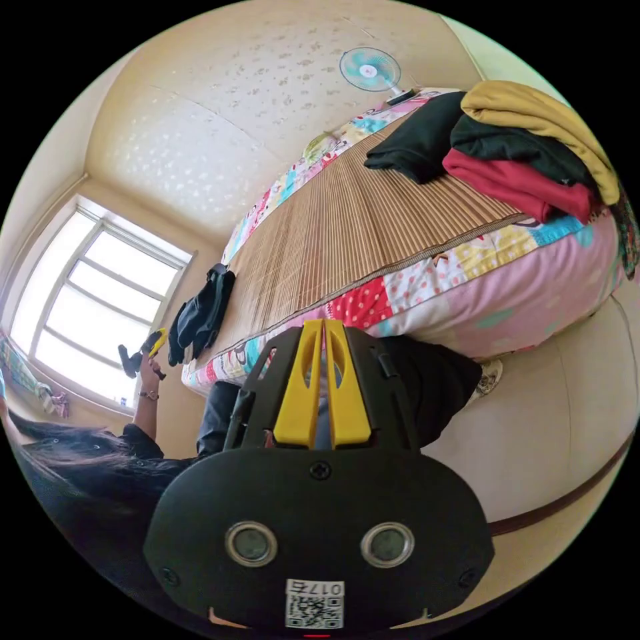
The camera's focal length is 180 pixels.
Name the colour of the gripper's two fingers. Bright yellow
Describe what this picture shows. A fisheye view from a black gripper shows a bedroom with a bed covered by a slatted mat and colourful bedding, a stack of folded clothes, a fan, a bright window and a person holding another device.
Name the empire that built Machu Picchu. The Inca Empire
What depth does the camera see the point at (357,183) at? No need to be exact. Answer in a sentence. That's 46 cm.
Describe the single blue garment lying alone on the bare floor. The folded garments are stacked on the bed, not lying alone on the floor, and they are mustard yellow, red and dark-coloured.
